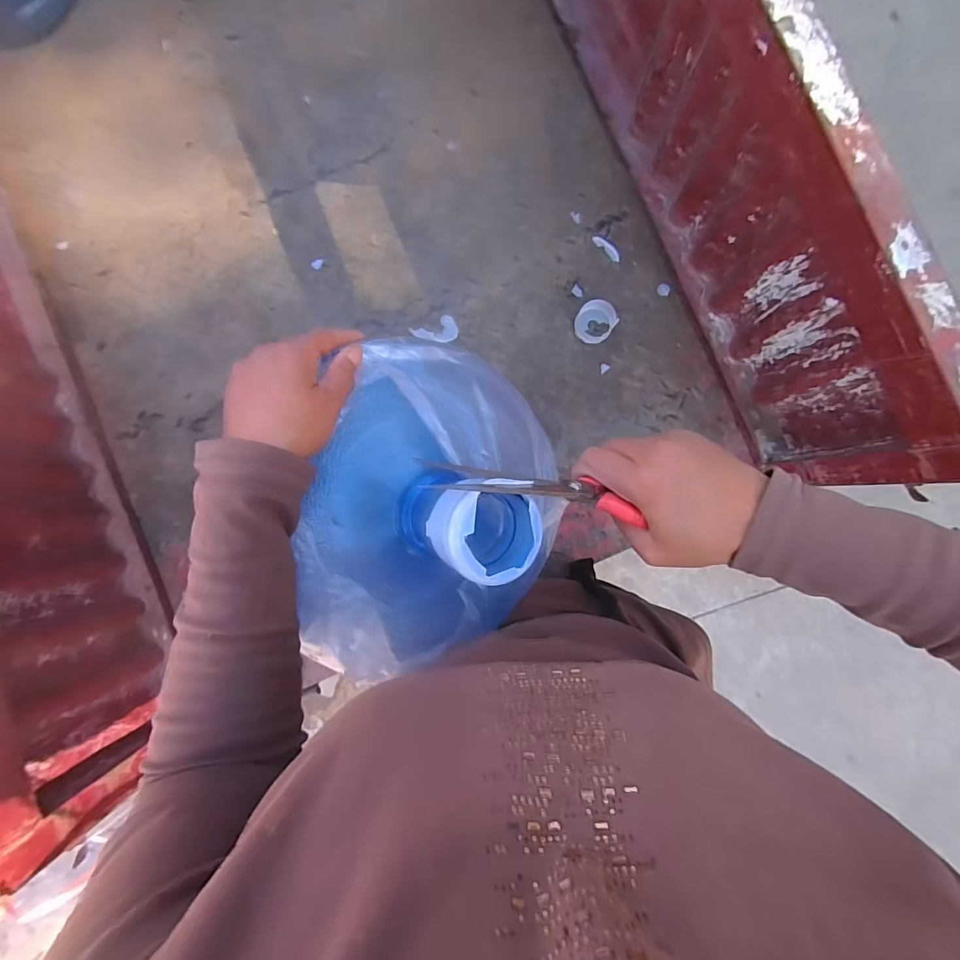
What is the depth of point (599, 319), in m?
0.701
